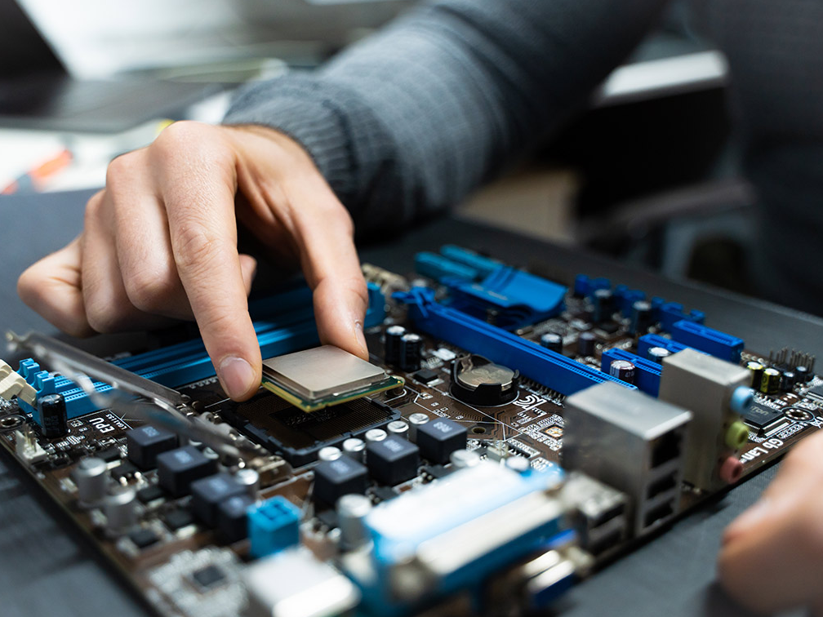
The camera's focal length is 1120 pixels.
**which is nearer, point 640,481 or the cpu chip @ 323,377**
point 640,481

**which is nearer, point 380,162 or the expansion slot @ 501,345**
the expansion slot @ 501,345

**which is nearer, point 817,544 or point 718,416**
point 817,544

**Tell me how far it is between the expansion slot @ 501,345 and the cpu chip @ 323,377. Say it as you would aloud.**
seventy-two millimetres

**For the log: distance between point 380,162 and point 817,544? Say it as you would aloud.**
two hundred ninety-nine millimetres

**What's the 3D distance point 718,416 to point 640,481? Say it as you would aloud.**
thirty-four millimetres

